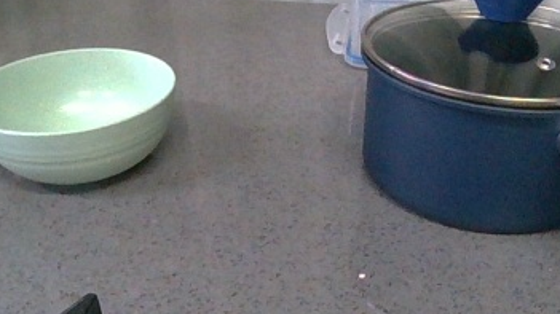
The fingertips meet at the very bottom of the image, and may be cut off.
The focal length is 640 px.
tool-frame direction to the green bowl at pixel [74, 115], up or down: down
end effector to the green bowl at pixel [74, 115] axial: 357 millimeters
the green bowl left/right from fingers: 179 millimeters left
